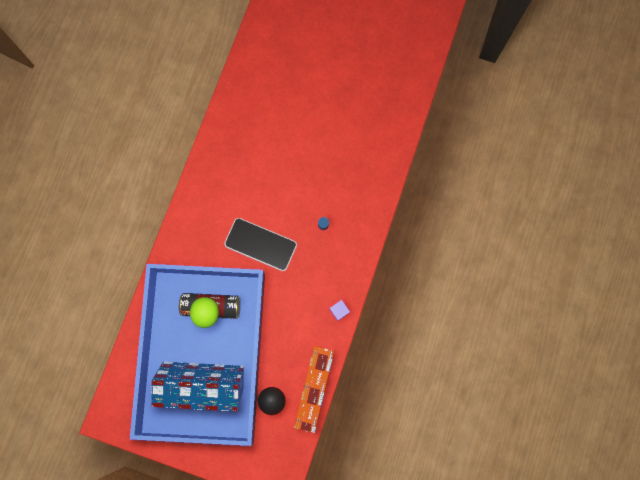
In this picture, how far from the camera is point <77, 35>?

2.56 meters

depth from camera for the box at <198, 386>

1.55 meters

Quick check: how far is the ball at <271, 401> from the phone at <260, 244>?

0.36 meters

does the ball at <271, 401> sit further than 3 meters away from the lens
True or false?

false

